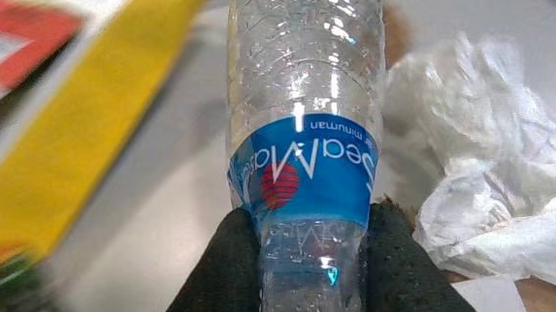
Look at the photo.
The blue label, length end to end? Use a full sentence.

The actual length of the blue label is close to 1.4 inches.

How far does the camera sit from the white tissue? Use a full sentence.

From the viewpoint of this photo, the white tissue is 4.4 inches away.

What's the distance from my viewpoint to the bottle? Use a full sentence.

The distance from the camera to the bottle is 3.8 inches.

